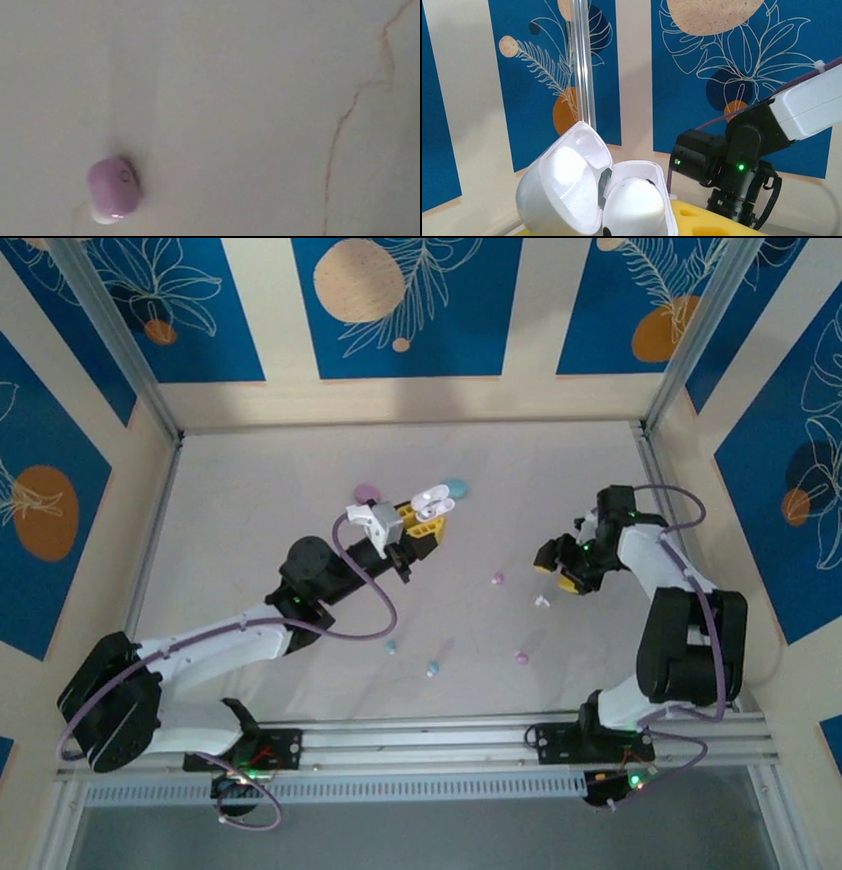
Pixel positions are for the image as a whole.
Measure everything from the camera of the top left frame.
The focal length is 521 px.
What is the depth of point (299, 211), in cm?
15.5
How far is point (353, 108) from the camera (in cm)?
13.5
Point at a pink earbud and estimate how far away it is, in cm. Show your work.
Location: (114, 189)
Opposite edges: (103, 158), (122, 217)
Apparent span = √((122 - 103)² + (217 - 158)²) = 62 px
True span ≈ 2.1 cm
Depth = focal length · true span / apparent span = 521 · 2.1 / 62 = 17.6 cm
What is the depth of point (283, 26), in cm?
13.5
